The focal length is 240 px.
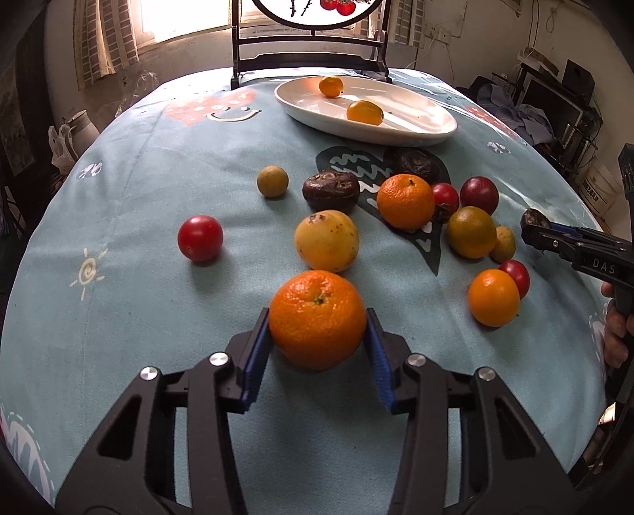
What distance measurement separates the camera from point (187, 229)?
13.4cm

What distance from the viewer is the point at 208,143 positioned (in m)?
0.236

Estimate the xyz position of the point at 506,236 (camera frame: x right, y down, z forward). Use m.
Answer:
(0.151, -0.012, 0.152)

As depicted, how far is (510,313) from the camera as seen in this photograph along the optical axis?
0.367 feet

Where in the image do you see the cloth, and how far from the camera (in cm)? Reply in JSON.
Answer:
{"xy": [139, 317], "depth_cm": 11.9}

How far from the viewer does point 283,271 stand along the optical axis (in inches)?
5.86

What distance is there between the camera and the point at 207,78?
0.459 m

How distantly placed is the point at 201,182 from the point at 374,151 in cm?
17.7

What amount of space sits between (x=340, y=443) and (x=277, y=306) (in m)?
0.075

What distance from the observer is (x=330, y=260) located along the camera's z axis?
13.2 centimetres

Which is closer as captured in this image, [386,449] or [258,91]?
[386,449]

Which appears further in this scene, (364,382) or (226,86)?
(226,86)

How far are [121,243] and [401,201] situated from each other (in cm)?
21.7

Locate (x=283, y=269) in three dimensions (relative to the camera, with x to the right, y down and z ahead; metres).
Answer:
(-0.021, 0.012, 0.149)

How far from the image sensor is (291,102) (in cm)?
29.7

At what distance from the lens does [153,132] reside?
0.821ft

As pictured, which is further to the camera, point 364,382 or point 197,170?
point 197,170

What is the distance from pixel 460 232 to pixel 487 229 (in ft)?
0.073
